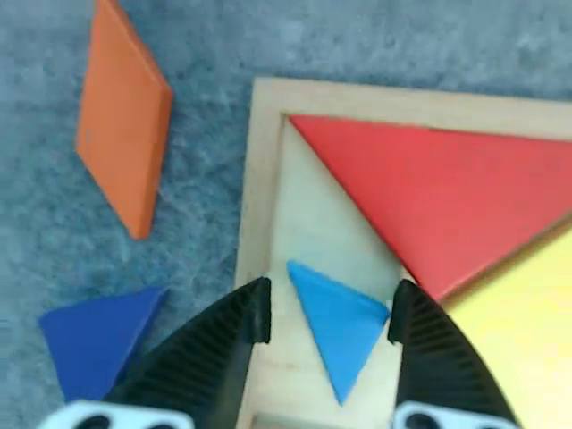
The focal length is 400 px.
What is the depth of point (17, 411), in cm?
15.5
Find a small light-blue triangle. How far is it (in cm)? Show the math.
Location: (335, 326)
Endpoints: (313, 334), (385, 306)
Apparent size = sqrt((385 - 313)**2 + (334 - 306)**2) = 77 px
Physical size ~ 2.4 cm
Distance = focal length * physical size / apparent size = 400 * 2.4 / 77 = 12.5 cm
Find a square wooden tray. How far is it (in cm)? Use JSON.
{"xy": [260, 179], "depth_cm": 12.0}
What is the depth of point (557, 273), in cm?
11.1
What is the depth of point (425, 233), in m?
0.114
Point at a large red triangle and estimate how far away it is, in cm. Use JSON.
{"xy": [438, 197], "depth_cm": 11.3}
